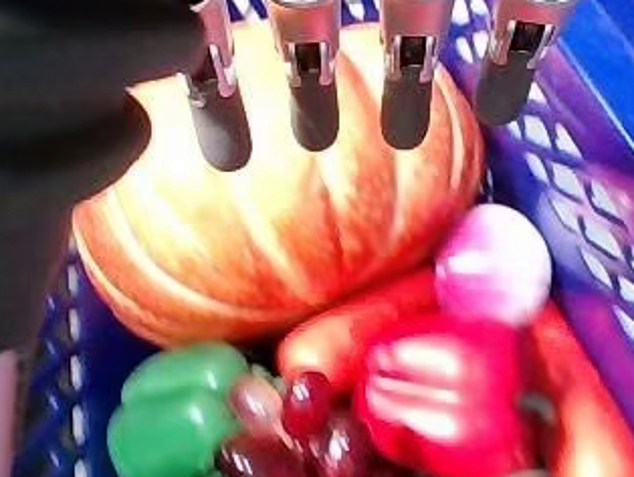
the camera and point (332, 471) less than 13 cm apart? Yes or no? no
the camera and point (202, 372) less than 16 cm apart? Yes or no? no
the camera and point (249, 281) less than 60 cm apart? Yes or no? yes
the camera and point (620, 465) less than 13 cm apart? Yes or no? no
